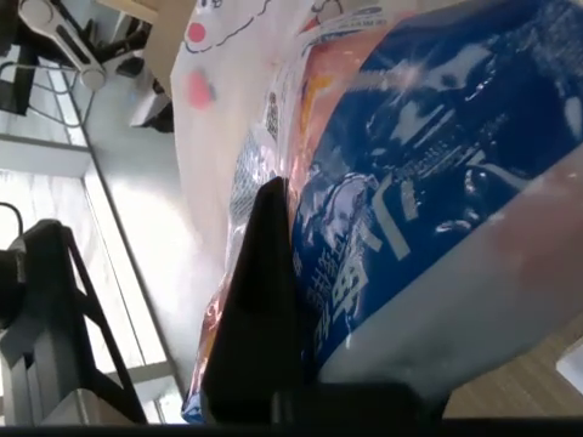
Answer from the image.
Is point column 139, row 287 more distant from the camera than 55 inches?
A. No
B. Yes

B

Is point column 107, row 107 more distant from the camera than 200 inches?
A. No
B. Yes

A

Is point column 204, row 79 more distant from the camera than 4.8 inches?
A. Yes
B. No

A

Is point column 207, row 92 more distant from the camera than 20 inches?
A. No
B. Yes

A

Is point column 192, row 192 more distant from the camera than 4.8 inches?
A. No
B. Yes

B

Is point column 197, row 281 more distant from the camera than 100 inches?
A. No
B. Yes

A

